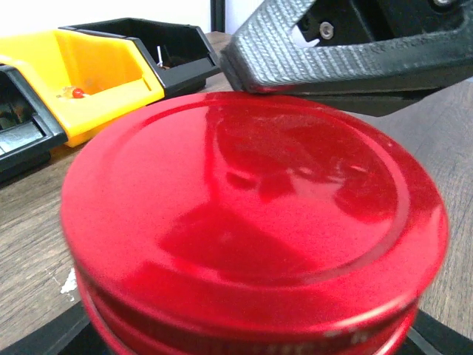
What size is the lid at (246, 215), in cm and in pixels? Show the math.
Real size ≈ 6.7 cm
Opposite edges: (62, 201), (447, 231)
Apparent size = √((447 - 62)² + (231 - 201)²) = 386 px
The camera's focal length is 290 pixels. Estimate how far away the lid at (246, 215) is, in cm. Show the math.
Depth = focal length · real size / apparent size = 290 · 6.7 / 386 = 5.0 cm
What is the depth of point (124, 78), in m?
0.344
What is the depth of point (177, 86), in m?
0.350
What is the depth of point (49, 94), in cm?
25.3
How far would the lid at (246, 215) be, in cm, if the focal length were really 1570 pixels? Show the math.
Depth = focal length · real size / apparent size = 1570 · 6.7 / 386 = 27.3 cm
